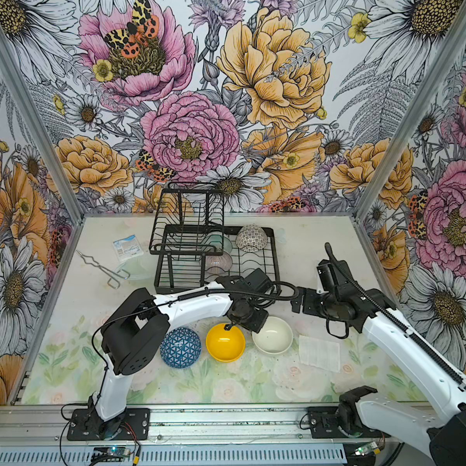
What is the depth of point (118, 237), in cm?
116.0
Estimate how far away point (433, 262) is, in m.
0.88
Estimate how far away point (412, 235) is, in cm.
97.0
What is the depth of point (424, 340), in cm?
49.0
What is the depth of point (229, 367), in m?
0.84
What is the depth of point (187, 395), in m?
0.80
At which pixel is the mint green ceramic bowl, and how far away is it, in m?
(218, 241), 0.818 m
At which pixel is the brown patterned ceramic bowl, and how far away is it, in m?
(250, 238), 1.120 m
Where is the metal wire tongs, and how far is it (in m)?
(114, 277), 1.048 m
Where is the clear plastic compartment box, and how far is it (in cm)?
(319, 353), 87.2 cm
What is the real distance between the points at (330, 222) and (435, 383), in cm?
86.3
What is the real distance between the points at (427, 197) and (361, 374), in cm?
56.8
